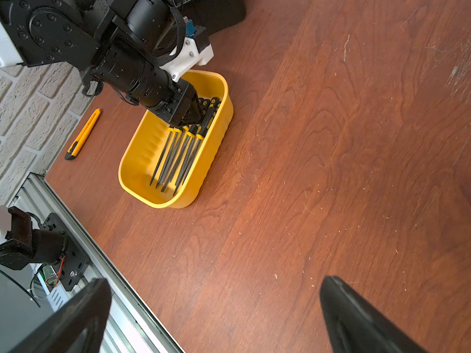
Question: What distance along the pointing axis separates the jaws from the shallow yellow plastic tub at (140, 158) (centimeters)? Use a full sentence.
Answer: Along the gripper's pointing direction, the shallow yellow plastic tub at (140, 158) lies ahead of the fingertips by 35.0 centimeters.

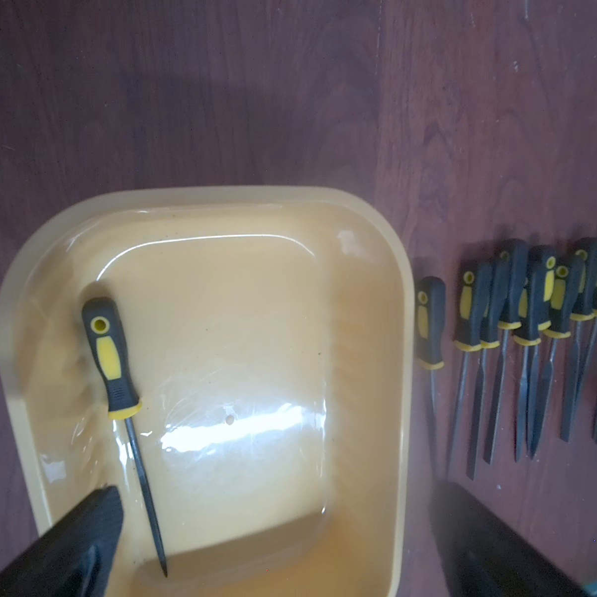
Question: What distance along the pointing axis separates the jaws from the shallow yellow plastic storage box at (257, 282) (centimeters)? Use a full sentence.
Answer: Along the gripper's pointing direction, the shallow yellow plastic storage box at (257, 282) lies ahead of the fingertips by 12.1 centimeters.

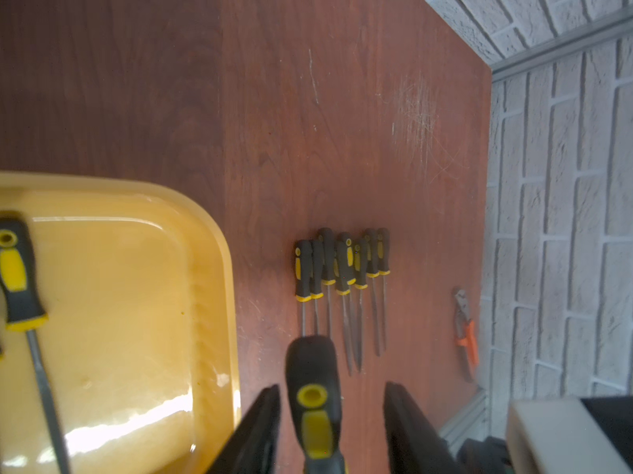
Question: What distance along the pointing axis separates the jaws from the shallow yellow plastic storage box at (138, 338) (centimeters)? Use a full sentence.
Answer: Along the gripper's pointing direction, the shallow yellow plastic storage box at (138, 338) lies ahead of the fingertips by 8.7 centimeters.

